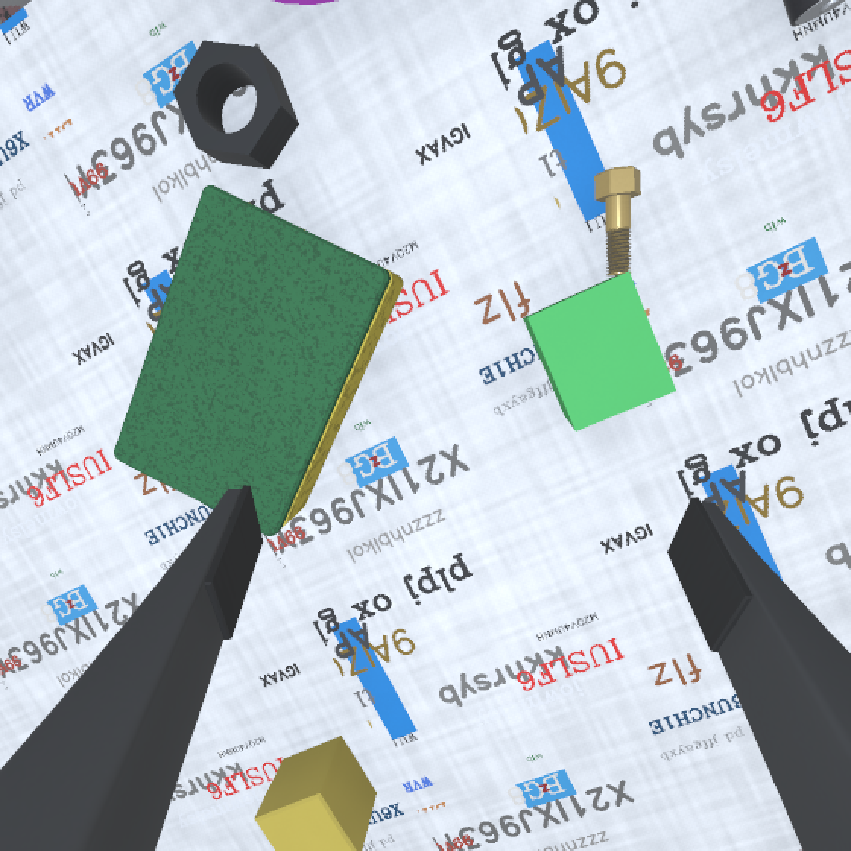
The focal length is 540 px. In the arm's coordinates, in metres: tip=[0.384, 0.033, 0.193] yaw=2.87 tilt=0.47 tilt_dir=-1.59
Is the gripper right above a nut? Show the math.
Nut: at (213, 91)
Spot straight below the gripper: (480, 430)
Offset right in the image ≈ -0.095 m
Offset up in the image ≈ 0.114 m
Image right, in the arm's axes = (cos(yaw), sin(yaw)) = (cos(2.87), sin(2.87)) = (-0.963, 0.268)
Image up, in the arm's axes = (-sin(yaw), cos(yaw)) = (-0.268, -0.963)
Move = offset right × image right + offset up × image up = -0.095 × (-0.963, 0.268) + 0.114 × (-0.268, -0.963) = (0.061, -0.135) m
New position = tip + move = (0.384, 0.033) + (0.061, -0.135) = (0.445, -0.102) m
Length of the move = √(0.061² + (-0.135)²) = 0.148 m
Lined up (within 0.02 m)? 0.148 ≥ 0.02, so no
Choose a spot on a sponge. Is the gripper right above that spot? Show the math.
Sponge: at (254, 359)
Spot straight below the gripper: (480, 430)
Offset right in the image ≈ -0.074 m
Offset up in the image ≈ 0.026 m
Image right, in the arm's axes = (cos(yaw), sin(yaw)) = (cos(2.87), sin(2.87)) = (-0.963, 0.268)
Image up, in the arm's axes = (-sin(yaw), cos(yaw)) = (-0.268, -0.963)
Move = offset right × image right + offset up × image up = -0.074 × (-0.963, 0.268) + 0.026 × (-0.268, -0.963) = (0.064, -0.045) m
New position = tip + move = (0.384, 0.033) + (0.064, -0.045) = (0.448, -0.012) m
Length of the move = √(0.064² + (-0.045)²) = 0.078 m
Lined up (within 0.02 m)? 0.078 ≥ 0.02, so no
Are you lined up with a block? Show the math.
Block: at (599, 351)
Spot straight below the gripper: (480, 430)
Offset right in the image ≈ 0.035 m
Offset up in the image ≈ 0.031 m
Image right, in the arm's axes = (cos(yaw), sin(yaw)) = (cos(2.87), sin(2.87)) = (-0.963, 0.268)
Image up, in the arm's axes = (-sin(yaw), cos(yaw)) = (-0.268, -0.963)
Move = offset right × image right + offset up × image up = 0.035 × (-0.963, 0.268) + 0.031 × (-0.268, -0.963) = (-0.042, -0.020) m
New position = tip + move = (0.384, 0.033) + (-0.042, -0.020) = (0.342, 0.013) m
Length of the move = √((-0.042)² + (-0.020)²) = 0.047 m
Lined up (within 0.02 m)? 0.047 ≥ 0.02, so no
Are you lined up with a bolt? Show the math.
Bolt: at (617, 211)
Spot straight below the gripper: (480, 430)
Offset right in the image ≈ 0.040 m
Offset up in the image ≈ 0.076 m
Image right, in the arm's axes = (cos(yaw), sin(yaw)) = (cos(2.87), sin(2.87)) = (-0.963, 0.268)
Image up, in the arm's axes = (-sin(yaw), cos(yaw)) = (-0.268, -0.963)
Move = offset right × image right + offset up × image up = 0.040 × (-0.963, 0.268) + 0.076 × (-0.268, -0.963) = (-0.059, -0.062) m
New position = tip + move = (0.384, 0.033) + (-0.059, -0.062) = (0.325, -0.029) m
Length of the move = √((-0.059)² + (-0.062)²) = 0.086 m
Lined up (within 0.02 m)? 0.086 ≥ 0.02, so no
